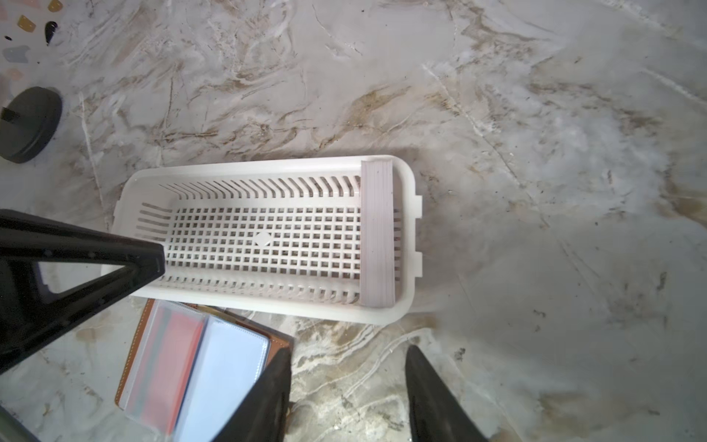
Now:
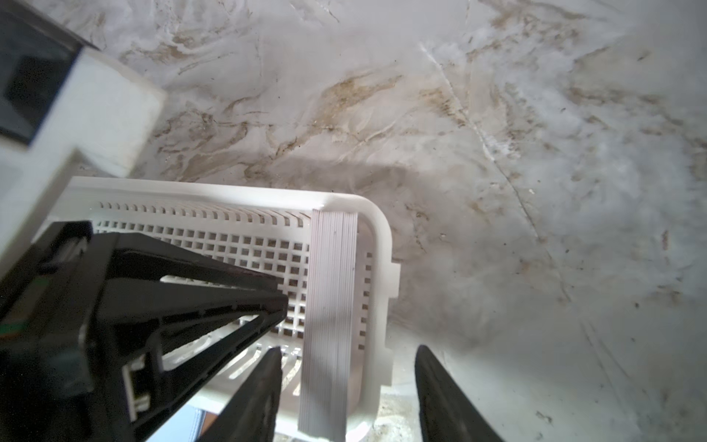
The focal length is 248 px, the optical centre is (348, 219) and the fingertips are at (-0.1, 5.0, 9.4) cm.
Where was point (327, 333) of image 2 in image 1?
[377, 234]
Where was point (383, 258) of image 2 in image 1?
[409, 194]
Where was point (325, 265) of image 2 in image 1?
[372, 192]
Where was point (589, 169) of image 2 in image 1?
[551, 135]
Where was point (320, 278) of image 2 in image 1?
[370, 200]
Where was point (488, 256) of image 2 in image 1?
[485, 201]
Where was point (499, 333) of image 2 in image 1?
[499, 256]
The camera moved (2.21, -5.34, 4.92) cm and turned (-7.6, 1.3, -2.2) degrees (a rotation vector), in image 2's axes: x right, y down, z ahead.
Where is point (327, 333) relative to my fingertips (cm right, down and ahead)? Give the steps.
Same point in image 1: (377, 234)
Lens distortion: small
With the camera's turn undone = (377, 234) rotated by (7.6, -1.3, 2.2) degrees = (371, 202)
Shift in y = 202 - 333 = -131 px
Pixels from centre = 202 - 219 = -17 px
Depth = (focal length * move down - pixels from centre * move ahead) / shift = (248 * (-5.34) - (-17) * 4.92) / (-131) = (-1324.32 - (-83.64)) / (-131) = -1240.68 / (-131) = 9.5 cm
Right of the camera ~ -0.8 cm
Down from the camera ~ 4.1 cm
From the fingertips = (right, down, depth) - fingertips = (-0.8, 4.1, 9.5) - (-0.1, 5.0, 9.4) = (-0.7, -0.9, 0.1) cm
If I closed now, would that point be between the fingertips? yes
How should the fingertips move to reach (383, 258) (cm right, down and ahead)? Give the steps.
Same point in image 1: (409, 194)
Lens distortion: small
With the camera's turn undone = (409, 194) rotated by (7.6, -1.3, 2.2) degrees = (406, 163)
Shift in y = 163 - 258 = -95 px
Pixels from centre = 163 - 219 = -56 px
Depth = (focal length * move down - pixels from centre * move ahead) / shift = (248 * (-5.34) - (-56) * 4.92) / (-95) = (-1324.32 - (-275.52)) / (-95) = -1048.8 / (-95) = 11.0 cm
Right of the camera = (x - centre x) * depth / focal length = (383 - 348) * 11.0 / 248 = 1.6 cm
Down from the camera = (y - centre y) * depth / focal length = (258 - 219) * 11.0 / 248 = 1.7 cm
From the fingertips = (right, down, depth) - fingertips = (1.6, 1.7, 11.0) - (-0.1, 5.0, 9.4) = (1.7, -3.3, 1.6) cm
If I closed now, would that point be between the fingertips? no
